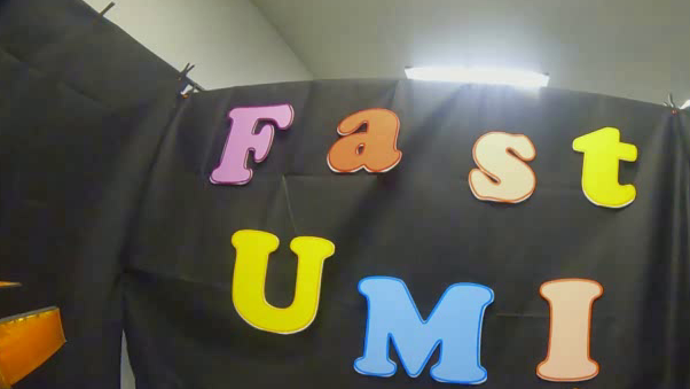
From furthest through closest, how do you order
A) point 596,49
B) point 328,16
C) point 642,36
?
point 328,16, point 596,49, point 642,36

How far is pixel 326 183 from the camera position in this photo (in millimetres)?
1086

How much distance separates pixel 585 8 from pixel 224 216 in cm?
263.5

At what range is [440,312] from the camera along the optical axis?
2.784 ft

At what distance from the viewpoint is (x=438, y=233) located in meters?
0.935

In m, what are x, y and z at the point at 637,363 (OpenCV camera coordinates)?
(0.687, 0.465, 0.596)

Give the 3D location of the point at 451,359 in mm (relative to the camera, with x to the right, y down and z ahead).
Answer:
(239, 457, 791)

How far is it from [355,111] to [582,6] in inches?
82.20

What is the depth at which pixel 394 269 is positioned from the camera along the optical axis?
0.933 metres

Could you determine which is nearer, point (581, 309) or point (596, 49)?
point (581, 309)

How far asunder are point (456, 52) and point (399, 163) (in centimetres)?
234.4

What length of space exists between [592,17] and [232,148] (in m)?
2.535

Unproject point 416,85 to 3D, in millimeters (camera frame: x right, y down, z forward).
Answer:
(211, -408, 1157)

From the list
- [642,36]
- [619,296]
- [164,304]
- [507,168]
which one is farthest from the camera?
[642,36]

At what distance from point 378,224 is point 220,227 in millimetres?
509

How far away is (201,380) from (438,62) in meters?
3.127

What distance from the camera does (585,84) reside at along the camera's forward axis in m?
2.682

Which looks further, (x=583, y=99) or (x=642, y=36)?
(x=642, y=36)

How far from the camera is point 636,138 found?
34.25 inches

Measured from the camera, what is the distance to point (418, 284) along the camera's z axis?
897 millimetres

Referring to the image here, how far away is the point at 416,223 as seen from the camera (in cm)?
96.4

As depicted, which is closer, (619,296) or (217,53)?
(619,296)

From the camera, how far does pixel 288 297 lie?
986 mm
